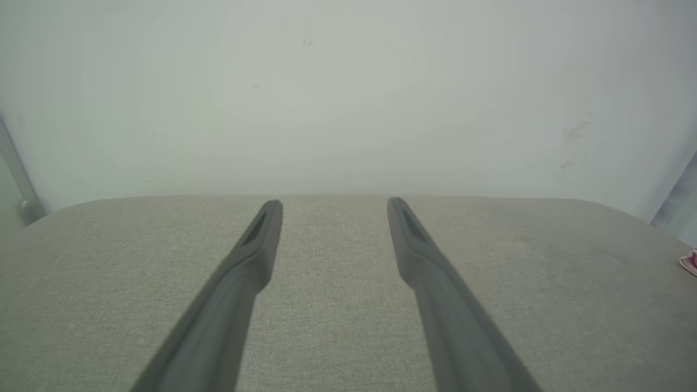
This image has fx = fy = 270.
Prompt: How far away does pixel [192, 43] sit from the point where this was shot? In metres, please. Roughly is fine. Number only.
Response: 0.52

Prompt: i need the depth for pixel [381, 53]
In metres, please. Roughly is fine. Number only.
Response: 0.57

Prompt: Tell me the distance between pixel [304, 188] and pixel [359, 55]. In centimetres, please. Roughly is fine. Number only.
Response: 34

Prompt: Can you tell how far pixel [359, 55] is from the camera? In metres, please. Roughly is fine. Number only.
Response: 0.57

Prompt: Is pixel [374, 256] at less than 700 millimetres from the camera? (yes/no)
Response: Yes

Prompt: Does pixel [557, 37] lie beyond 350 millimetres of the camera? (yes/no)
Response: Yes

